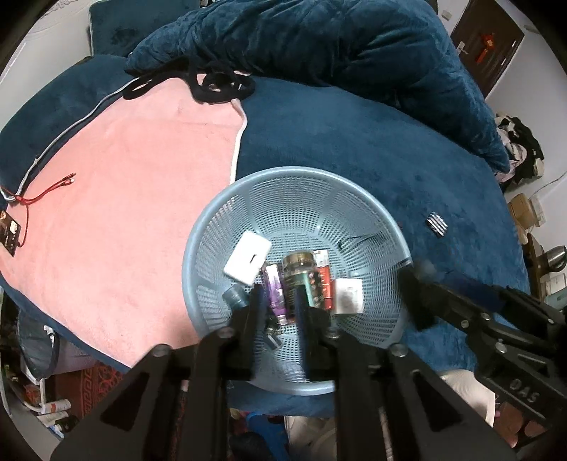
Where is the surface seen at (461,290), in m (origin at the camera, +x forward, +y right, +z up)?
(0.309, 0.350, -0.106)

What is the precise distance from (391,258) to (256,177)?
0.647 feet

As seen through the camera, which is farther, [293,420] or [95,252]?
[293,420]

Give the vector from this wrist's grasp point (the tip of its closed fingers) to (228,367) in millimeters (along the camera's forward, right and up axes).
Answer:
(-65, -19, -11)

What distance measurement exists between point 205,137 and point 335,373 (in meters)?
0.422

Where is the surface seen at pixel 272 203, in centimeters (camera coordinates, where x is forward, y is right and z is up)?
(29.0, -1.4, 4.5)

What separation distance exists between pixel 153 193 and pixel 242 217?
161mm

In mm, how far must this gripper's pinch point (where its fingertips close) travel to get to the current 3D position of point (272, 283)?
123

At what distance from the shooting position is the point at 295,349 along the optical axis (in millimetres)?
240

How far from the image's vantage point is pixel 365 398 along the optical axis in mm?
45

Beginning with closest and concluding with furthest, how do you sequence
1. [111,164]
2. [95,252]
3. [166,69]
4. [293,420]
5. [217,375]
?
[217,375]
[95,252]
[111,164]
[293,420]
[166,69]

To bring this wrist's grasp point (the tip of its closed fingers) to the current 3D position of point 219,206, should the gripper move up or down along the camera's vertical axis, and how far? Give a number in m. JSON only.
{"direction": "up", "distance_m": 0.068}

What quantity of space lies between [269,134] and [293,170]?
0.195 m

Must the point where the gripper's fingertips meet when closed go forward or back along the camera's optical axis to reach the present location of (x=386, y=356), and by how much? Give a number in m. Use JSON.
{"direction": "back", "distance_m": 0.066}

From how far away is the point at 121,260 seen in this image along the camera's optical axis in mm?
244

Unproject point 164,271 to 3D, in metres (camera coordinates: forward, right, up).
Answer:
(0.255, -0.155, -0.046)

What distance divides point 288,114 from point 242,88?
154mm

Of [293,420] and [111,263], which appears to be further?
[293,420]

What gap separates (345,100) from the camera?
1.809ft

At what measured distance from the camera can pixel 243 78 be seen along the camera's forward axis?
47.8cm

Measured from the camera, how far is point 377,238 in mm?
273

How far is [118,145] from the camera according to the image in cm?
33.0

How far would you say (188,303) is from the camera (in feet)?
0.594

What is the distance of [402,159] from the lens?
1.494 feet

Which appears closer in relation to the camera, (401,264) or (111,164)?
(401,264)

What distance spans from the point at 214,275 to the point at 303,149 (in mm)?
293

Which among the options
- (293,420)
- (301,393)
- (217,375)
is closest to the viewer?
(217,375)
